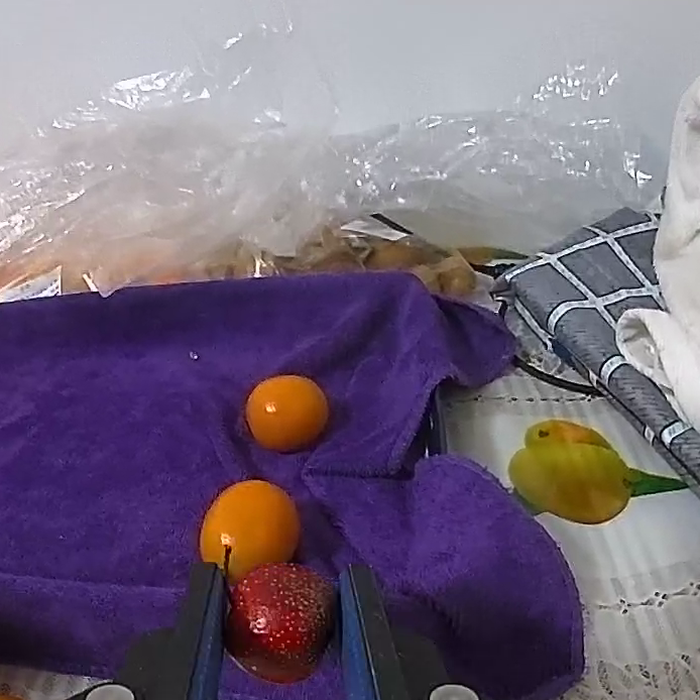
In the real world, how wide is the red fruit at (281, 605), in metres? I'd put it at 0.018m.
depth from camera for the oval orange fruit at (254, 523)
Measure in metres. Approximately 0.192m.
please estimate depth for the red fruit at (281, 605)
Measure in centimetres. Close to 10.3cm.
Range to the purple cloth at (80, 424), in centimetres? I'd say 29.3cm.
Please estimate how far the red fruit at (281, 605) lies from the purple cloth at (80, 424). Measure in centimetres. Estimated: 21.6cm.
